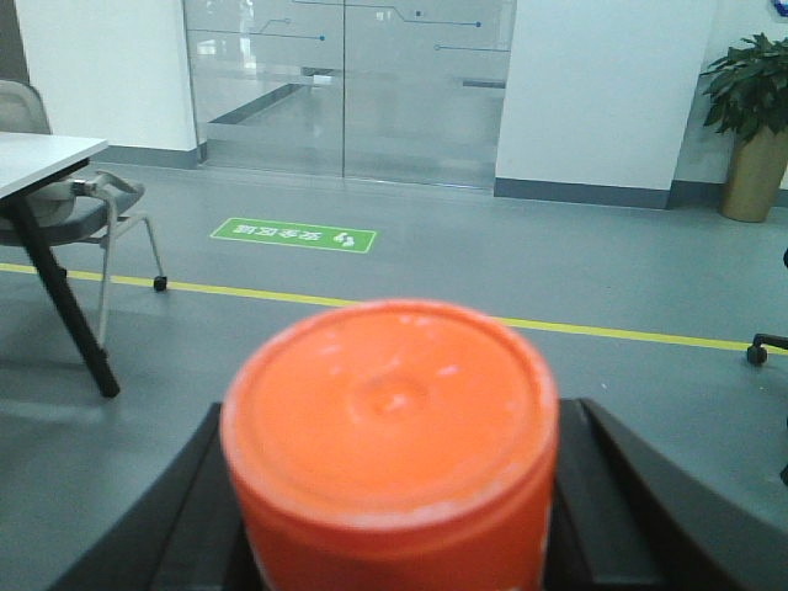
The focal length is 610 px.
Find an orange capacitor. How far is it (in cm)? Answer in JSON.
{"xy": [392, 443], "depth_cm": 7.6}
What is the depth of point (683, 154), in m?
3.313
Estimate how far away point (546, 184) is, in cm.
337.7
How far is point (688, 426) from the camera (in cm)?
170.9
